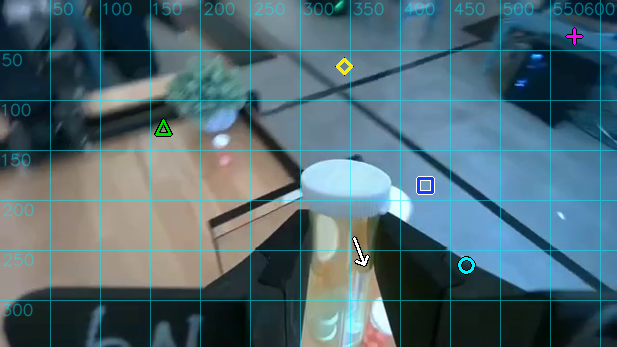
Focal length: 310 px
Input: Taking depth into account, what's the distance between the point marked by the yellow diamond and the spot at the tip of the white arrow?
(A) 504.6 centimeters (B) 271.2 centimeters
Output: B
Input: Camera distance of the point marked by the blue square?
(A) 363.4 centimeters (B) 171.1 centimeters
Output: B
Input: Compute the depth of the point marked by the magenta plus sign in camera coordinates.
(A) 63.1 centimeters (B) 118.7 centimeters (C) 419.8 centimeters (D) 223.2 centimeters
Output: D
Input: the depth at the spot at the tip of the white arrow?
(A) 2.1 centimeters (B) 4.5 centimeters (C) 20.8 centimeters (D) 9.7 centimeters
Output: D
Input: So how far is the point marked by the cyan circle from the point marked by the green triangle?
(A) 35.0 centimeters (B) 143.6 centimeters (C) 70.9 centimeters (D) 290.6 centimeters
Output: C
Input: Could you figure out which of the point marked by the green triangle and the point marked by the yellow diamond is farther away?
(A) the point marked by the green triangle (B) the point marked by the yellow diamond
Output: B
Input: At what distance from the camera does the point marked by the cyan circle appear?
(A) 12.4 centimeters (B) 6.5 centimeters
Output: B
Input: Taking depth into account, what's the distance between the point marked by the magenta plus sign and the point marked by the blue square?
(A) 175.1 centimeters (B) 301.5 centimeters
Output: A
